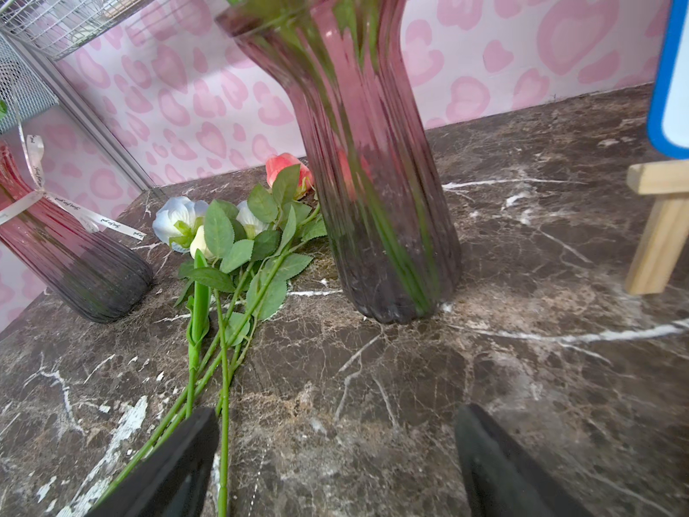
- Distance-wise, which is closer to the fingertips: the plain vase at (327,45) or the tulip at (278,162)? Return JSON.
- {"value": "plain vase"}
